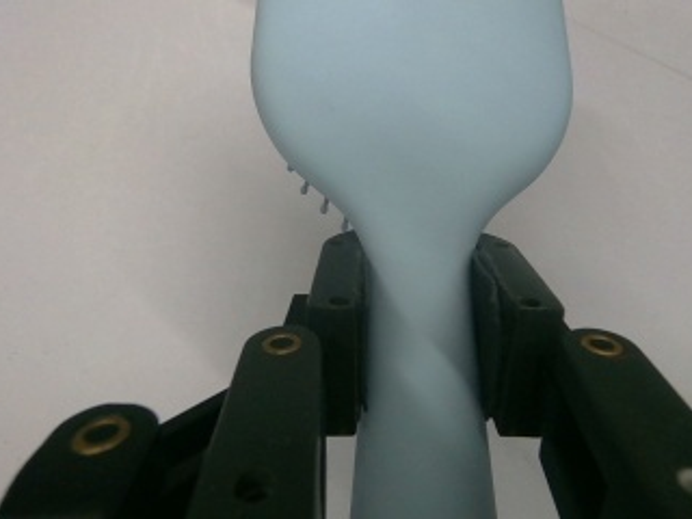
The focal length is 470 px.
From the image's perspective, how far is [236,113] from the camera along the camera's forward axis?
22.3 cm

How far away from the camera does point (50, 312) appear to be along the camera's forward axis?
0.623 feet

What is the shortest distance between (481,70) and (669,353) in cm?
14.8

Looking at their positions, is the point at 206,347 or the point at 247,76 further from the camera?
the point at 247,76

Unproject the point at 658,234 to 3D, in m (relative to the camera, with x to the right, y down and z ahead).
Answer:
(0.129, -0.010, 0.185)

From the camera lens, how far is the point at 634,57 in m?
0.222

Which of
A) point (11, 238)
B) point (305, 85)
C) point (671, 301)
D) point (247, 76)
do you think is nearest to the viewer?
point (305, 85)

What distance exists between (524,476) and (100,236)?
0.617 ft

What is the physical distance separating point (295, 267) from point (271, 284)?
0.038 ft

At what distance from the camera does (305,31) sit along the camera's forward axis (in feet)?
0.259

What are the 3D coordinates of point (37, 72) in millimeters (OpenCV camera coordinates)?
(-152, -92, 241)

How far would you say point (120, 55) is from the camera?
9.55 inches

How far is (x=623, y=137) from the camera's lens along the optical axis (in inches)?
8.04

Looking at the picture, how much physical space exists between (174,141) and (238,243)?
6.2 centimetres

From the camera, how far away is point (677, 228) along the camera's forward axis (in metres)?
0.185

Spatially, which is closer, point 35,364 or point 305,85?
point 305,85

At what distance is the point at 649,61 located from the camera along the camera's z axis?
22.1 cm

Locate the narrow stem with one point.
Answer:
(418, 325)
